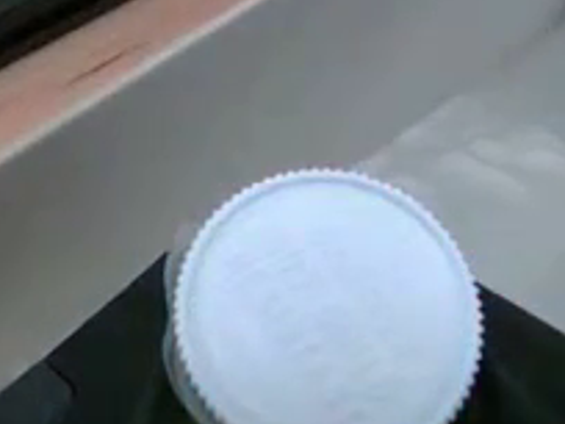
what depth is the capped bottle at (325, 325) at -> 0.078 metres.
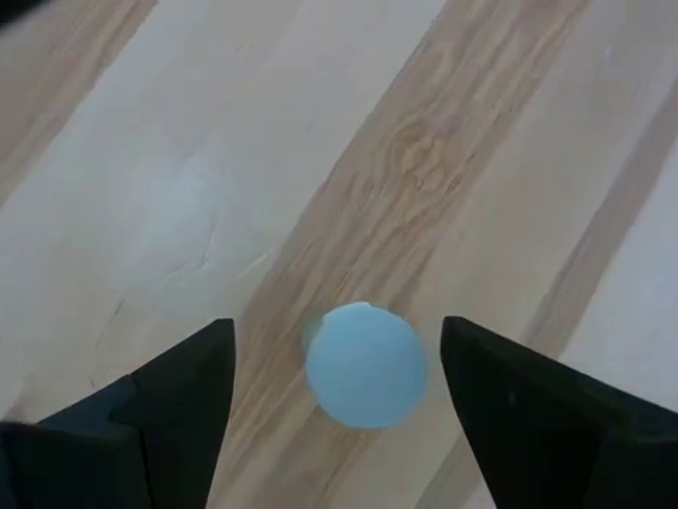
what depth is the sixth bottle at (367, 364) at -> 0.108 metres.
